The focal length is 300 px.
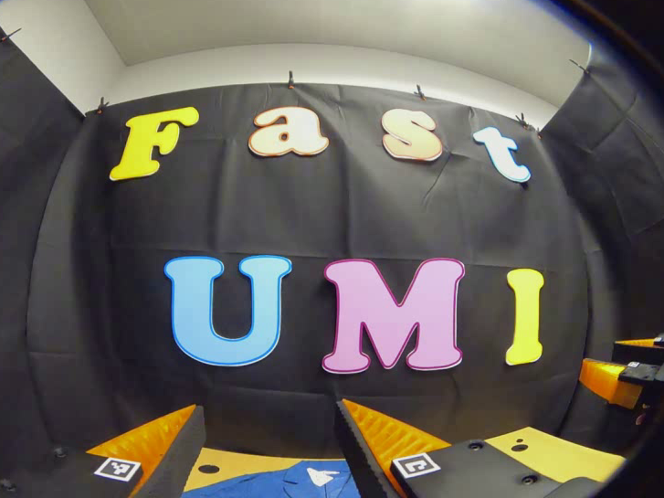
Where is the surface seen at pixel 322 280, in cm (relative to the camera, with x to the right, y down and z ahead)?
(-2.1, 8.5, 70.8)

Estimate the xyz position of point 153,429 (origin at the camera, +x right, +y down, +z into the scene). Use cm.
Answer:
(-7.4, 9.1, 8.7)

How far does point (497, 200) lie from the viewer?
77.0 cm

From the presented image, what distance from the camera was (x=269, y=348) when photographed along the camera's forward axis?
0.662 metres

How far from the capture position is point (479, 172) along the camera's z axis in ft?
2.611

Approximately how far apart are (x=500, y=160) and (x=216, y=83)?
1.096 m

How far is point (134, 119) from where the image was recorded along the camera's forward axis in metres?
0.807

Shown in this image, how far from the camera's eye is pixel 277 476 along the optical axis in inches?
18.43

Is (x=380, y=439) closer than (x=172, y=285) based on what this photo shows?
Yes

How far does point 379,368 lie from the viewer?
64.0 cm

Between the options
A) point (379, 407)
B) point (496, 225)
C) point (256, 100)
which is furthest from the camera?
point (256, 100)

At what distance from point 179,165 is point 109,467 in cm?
90.3

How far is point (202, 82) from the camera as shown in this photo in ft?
3.132

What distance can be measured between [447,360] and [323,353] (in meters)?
0.311

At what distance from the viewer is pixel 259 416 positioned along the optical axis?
2.073ft

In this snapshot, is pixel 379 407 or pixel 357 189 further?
pixel 357 189

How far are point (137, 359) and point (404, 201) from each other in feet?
2.951

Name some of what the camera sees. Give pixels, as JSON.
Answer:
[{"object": "wooden table", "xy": [559, 454]}]
